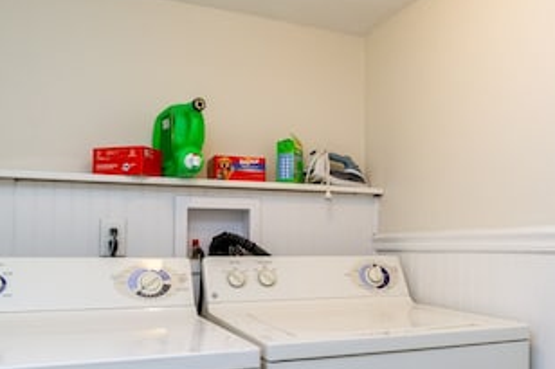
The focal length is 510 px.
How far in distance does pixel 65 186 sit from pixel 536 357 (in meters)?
1.63

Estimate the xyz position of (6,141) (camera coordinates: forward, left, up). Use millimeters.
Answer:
(1909, 946, 137)

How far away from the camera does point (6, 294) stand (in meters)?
1.45

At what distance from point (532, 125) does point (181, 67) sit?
4.39 feet

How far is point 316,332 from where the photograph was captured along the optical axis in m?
1.20

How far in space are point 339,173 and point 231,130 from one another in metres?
0.49

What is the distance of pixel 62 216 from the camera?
187 centimetres

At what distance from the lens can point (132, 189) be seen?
1950 mm

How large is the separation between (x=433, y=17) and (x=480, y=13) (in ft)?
0.85

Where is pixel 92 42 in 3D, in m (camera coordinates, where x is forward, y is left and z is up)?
(2.04, 0.68, 0.51)

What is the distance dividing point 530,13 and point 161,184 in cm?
134

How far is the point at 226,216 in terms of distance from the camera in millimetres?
2109

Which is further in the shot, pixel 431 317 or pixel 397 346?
pixel 431 317

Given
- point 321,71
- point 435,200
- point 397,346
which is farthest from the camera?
point 321,71

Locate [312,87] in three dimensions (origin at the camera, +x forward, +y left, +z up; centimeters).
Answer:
(232, -17, 42)

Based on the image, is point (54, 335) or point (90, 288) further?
point (90, 288)

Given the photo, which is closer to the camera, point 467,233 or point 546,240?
point 546,240

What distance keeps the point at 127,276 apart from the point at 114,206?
421 mm

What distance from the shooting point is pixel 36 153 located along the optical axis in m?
1.93

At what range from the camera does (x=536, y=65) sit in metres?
1.44

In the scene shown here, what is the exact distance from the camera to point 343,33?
241cm

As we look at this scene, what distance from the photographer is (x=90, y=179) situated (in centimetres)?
186

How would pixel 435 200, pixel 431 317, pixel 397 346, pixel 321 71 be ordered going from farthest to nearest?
1. pixel 321 71
2. pixel 435 200
3. pixel 431 317
4. pixel 397 346
